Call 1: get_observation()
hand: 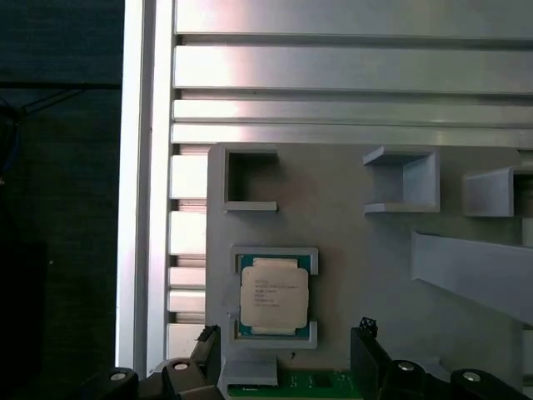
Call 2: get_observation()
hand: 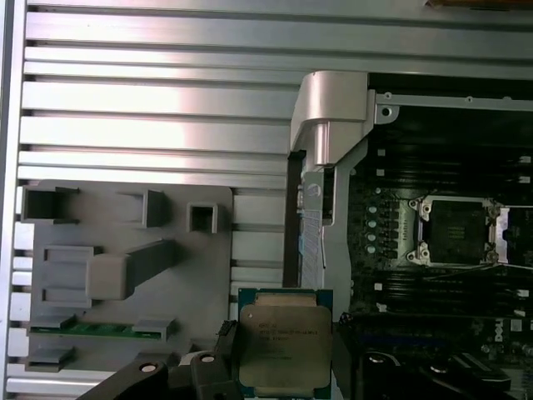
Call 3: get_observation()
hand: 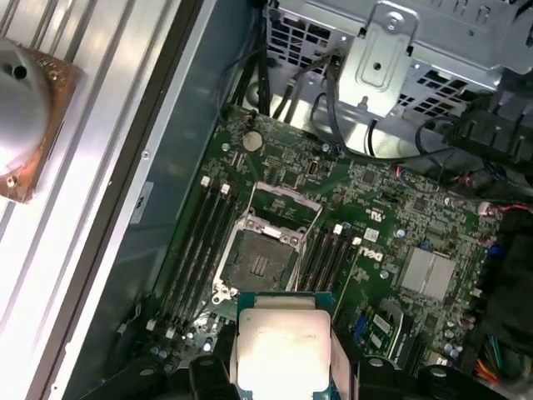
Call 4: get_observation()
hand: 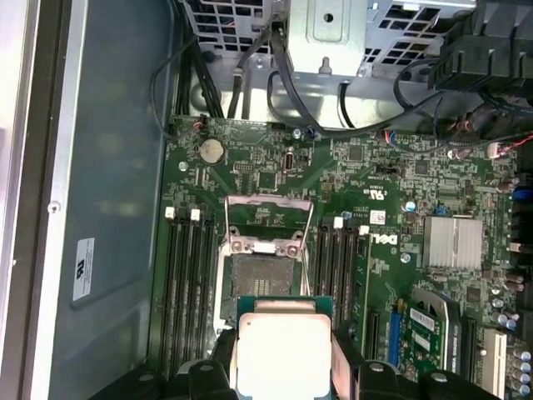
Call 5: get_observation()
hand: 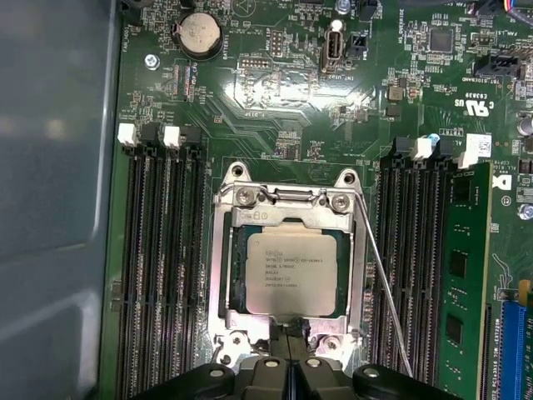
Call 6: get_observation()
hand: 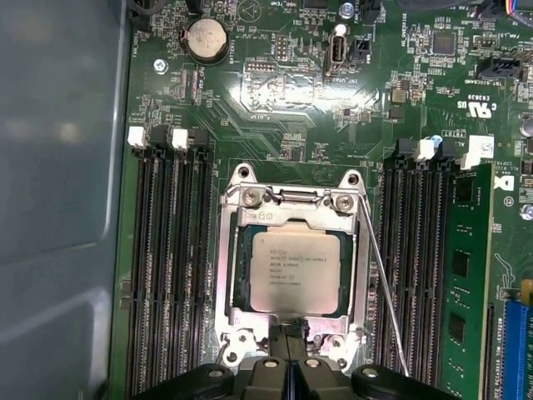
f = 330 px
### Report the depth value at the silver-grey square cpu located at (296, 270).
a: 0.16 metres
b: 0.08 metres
a

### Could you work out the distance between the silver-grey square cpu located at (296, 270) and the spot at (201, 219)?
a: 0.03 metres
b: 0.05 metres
b

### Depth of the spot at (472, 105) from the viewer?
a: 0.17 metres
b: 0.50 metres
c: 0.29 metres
a

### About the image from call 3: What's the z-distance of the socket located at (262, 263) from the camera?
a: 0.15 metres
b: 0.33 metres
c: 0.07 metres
b

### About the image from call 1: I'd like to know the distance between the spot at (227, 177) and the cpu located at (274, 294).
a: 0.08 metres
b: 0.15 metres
a

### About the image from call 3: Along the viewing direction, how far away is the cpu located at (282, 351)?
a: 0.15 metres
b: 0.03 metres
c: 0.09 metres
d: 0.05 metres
a

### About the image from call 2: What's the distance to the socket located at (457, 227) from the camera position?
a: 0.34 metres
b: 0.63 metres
a

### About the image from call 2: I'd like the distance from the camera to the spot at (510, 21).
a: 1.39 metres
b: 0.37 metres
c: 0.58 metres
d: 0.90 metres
b

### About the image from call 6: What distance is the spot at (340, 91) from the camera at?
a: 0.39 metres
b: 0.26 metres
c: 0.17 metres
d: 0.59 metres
c

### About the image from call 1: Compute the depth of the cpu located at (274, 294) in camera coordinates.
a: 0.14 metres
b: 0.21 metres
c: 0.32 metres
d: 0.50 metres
b

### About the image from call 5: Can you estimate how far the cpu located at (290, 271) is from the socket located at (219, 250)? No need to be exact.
0.04 metres

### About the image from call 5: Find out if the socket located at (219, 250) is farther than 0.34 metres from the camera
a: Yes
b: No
b

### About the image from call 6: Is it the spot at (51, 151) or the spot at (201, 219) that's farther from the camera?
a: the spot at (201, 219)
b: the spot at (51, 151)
a

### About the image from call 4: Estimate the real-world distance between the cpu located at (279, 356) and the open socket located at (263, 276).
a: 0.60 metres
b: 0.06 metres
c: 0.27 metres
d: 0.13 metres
d

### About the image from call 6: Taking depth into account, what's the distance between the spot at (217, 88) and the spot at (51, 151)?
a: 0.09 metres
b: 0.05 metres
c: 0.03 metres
a

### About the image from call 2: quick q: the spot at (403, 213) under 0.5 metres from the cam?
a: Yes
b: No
a

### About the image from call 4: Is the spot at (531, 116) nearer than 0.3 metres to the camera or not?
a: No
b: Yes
b

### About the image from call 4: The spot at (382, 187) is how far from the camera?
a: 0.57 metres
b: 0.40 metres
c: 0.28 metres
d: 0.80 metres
c

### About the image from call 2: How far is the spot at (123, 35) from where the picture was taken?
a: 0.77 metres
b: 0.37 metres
b

